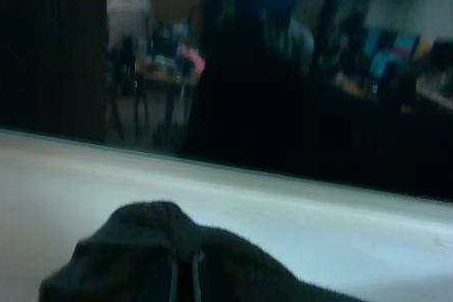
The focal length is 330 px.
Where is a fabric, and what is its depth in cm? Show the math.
Pixel: (131, 17)
Edge pixels: (108, 20), (152, 18)
Span in the image = √((152 - 108)² + (20 - 18)²) = 44 px
Real span ≈ 6.1 cm
Depth = focal length · real span / span in the image = 330 · 6.1 / 44 = 45.7 cm
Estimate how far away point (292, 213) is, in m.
0.432
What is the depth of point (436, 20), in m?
0.382
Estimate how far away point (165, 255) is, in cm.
7.8
